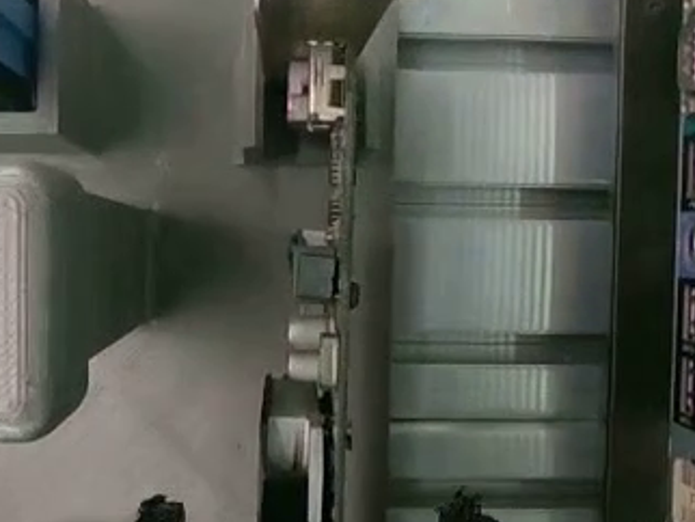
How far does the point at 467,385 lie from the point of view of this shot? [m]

0.23

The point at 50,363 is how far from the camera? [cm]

8

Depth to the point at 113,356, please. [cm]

22

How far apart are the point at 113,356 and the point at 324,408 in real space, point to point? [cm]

9

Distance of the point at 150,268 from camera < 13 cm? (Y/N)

N

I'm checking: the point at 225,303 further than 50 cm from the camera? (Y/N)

N

